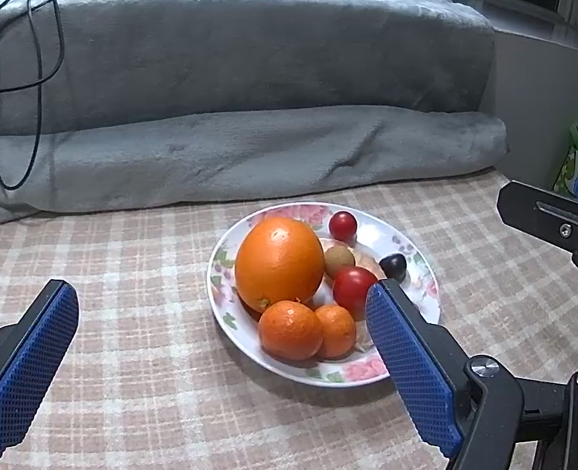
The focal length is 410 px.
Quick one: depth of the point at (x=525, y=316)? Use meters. 0.330 m
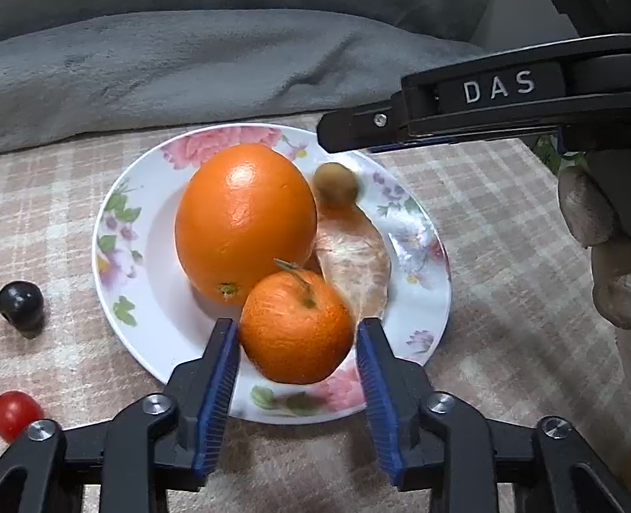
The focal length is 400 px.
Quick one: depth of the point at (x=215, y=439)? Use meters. 0.078 m
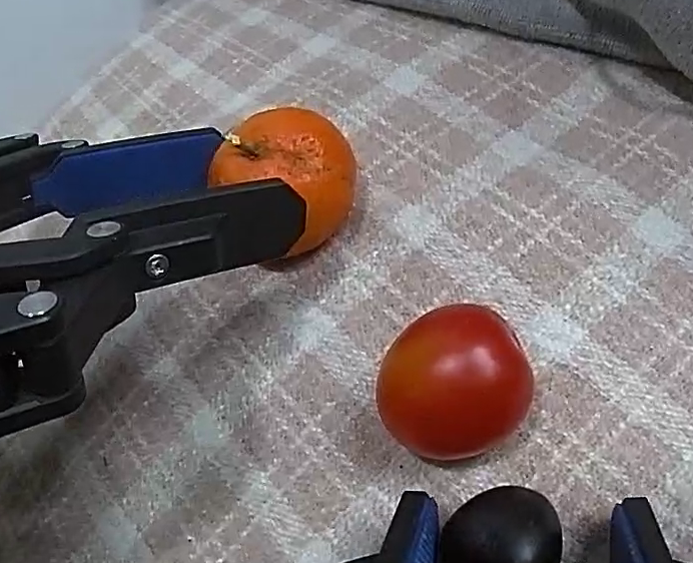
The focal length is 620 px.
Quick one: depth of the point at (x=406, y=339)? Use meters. 0.124 m
